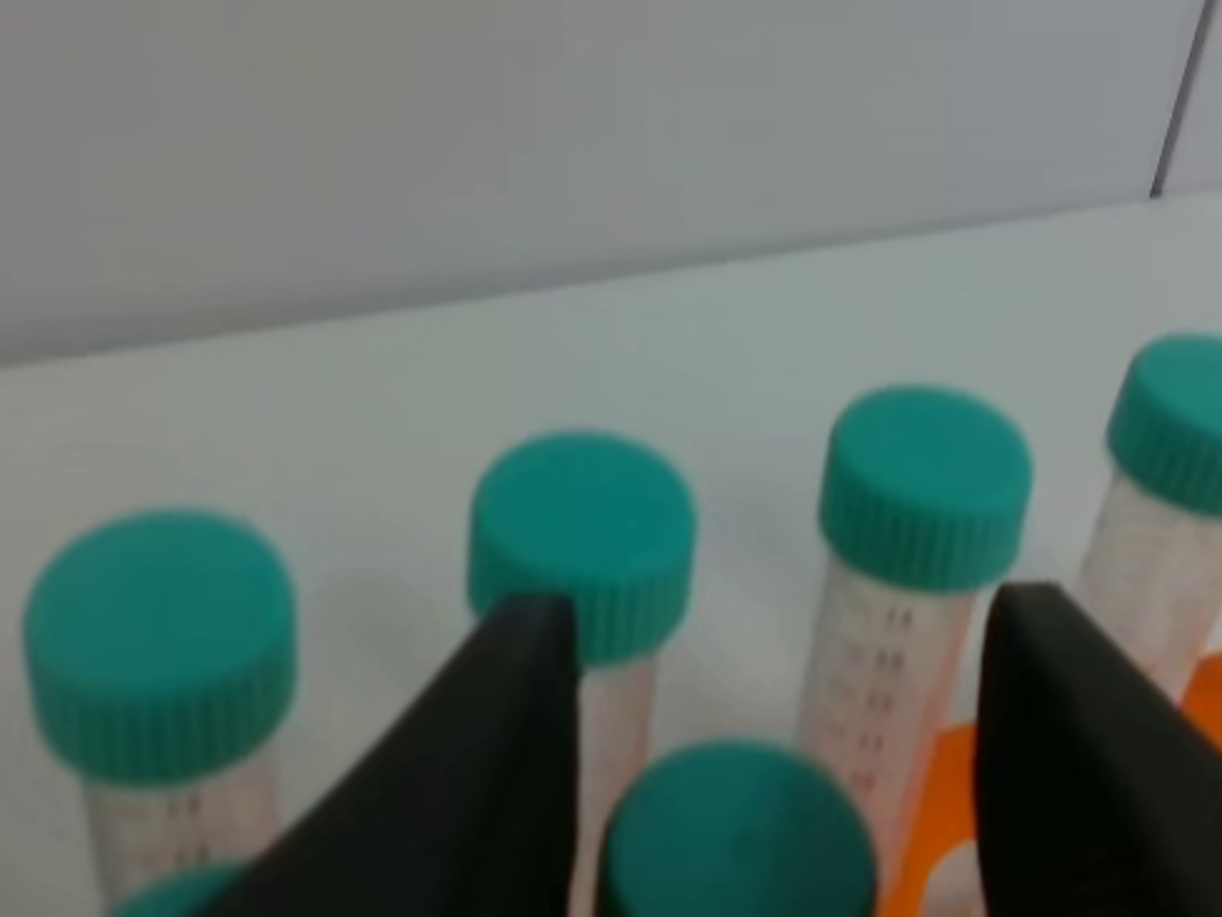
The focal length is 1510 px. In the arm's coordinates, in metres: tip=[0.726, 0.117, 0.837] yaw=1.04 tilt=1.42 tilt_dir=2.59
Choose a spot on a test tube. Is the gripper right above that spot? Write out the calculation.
Test tube: at (738, 830)
Going straight down, the gripper lands: below the image
Gap right in the image: about -0.006 m
Gap up in the image: about -0.029 m (measured parallel to the ground, though from here the point appears above the landing spot)
Image right, in the arm's axes = (cos(yaw), sin(yaw)) = (cos(1.04), sin(1.04)) = (0.506, 0.862)
Image up, in the arm's axes = (-sin(yaw), cos(yaw)) = (-0.862, 0.506)
Move = gap right * image right + gap up * image up = -0.006 * (0.506, 0.862) + (-0.029) * (-0.862, 0.506) = (0.022, -0.020) m
Goal = tip + move = (0.726, 0.117) + (0.022, -0.020) = (0.748, 0.097) m
Distance to move = sqrt(0.022^2 + (-0.020)^2) = 0.030 m
Lined up (within 0.02 m)? 0.030 >= 0.02, so no
